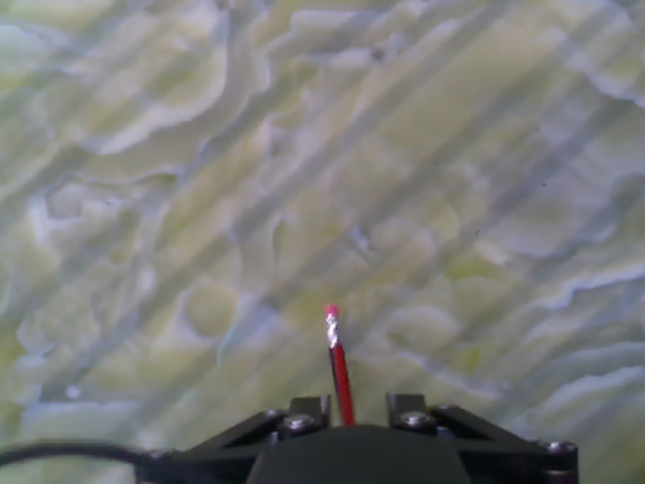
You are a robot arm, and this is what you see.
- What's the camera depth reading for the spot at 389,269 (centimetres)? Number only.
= 32.0
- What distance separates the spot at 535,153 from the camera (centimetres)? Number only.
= 31.6
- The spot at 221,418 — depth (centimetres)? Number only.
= 32.4
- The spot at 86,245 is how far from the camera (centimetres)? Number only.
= 32.0
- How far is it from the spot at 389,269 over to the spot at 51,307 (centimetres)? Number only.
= 17.3
